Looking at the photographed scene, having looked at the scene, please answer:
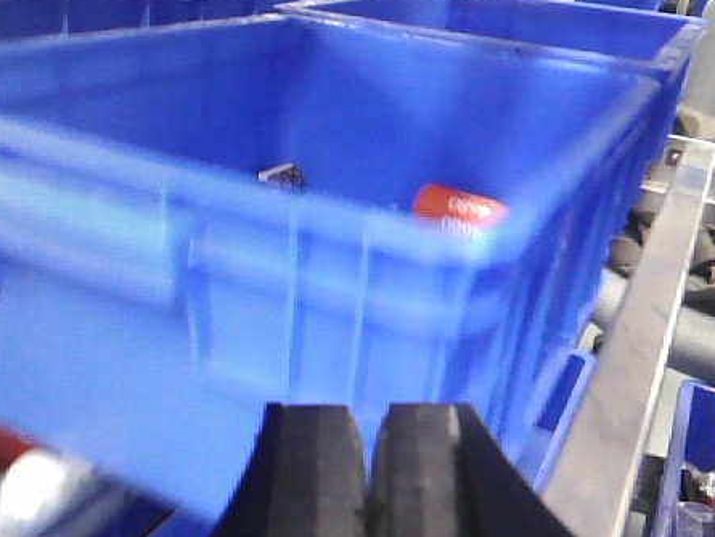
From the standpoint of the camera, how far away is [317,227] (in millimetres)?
253

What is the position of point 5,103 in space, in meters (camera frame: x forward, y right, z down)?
(0.425, -0.184, -0.087)

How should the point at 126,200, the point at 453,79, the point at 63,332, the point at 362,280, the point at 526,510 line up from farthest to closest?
1. the point at 453,79
2. the point at 63,332
3. the point at 126,200
4. the point at 362,280
5. the point at 526,510

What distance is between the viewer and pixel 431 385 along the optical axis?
26.8cm

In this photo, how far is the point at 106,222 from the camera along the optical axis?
280 mm

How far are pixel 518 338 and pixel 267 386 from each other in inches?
4.56

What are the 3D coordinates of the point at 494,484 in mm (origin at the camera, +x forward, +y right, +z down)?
(93, 16, 25)

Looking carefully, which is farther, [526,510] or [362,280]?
[362,280]

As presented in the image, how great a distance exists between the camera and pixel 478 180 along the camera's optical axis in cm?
64.3

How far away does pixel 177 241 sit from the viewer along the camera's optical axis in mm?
273

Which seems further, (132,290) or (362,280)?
(132,290)

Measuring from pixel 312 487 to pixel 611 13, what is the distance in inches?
36.36

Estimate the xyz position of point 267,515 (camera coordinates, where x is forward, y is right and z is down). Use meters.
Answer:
(0.089, -0.010, 0.027)

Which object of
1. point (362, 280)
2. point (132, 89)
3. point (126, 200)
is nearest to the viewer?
point (362, 280)

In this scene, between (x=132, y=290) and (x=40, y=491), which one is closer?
(x=132, y=290)

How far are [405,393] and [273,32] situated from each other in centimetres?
44.2

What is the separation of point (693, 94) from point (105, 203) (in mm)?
1385

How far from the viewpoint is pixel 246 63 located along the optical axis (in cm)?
62.0

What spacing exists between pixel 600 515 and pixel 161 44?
15.09 inches

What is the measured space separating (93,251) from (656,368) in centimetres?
33.1

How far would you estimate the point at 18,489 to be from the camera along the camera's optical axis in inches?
14.54

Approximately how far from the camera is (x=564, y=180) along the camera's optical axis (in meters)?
0.313

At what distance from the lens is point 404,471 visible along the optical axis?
100 millimetres
